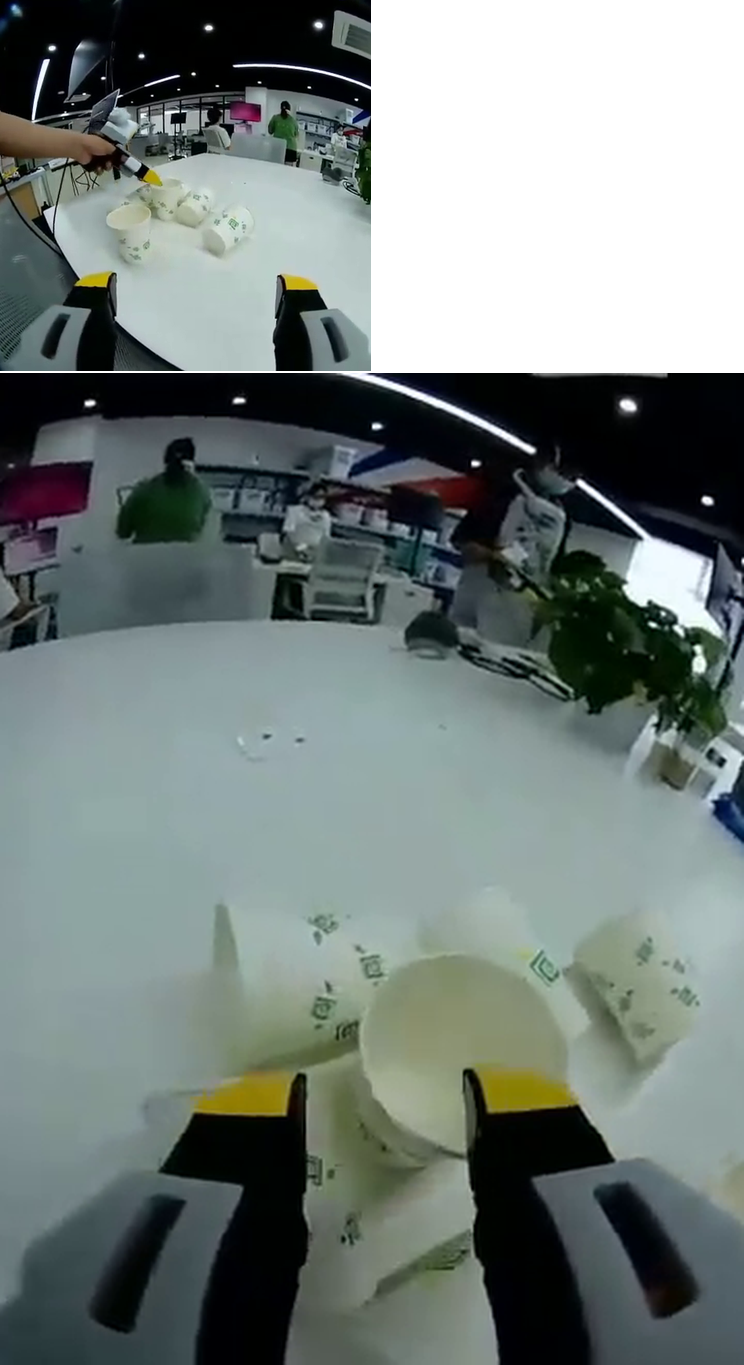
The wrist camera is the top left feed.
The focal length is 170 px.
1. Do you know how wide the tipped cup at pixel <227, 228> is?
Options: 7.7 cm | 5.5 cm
5.5 cm
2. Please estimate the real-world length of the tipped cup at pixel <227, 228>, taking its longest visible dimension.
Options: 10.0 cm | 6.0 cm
10.0 cm
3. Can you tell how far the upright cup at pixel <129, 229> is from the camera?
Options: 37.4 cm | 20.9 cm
20.9 cm
